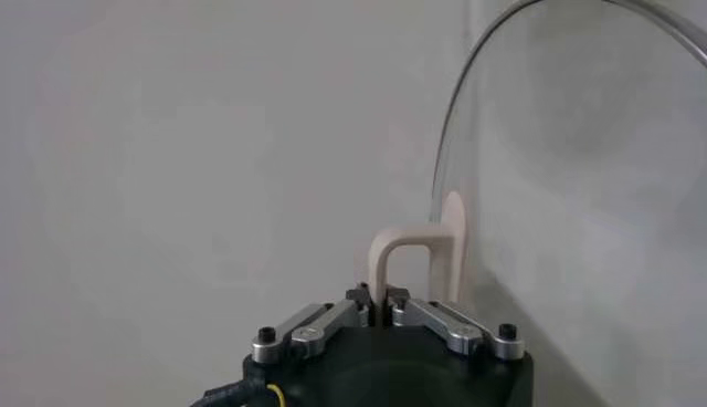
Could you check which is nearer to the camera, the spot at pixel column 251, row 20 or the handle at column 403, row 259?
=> The spot at pixel column 251, row 20
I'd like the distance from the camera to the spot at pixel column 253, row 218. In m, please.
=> 0.602 meters
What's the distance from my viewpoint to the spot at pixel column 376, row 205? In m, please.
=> 0.608 meters
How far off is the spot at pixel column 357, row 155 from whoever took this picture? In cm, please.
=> 58.2 centimeters
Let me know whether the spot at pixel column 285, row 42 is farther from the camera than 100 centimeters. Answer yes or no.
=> No
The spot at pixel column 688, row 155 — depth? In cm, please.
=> 23.3 centimeters
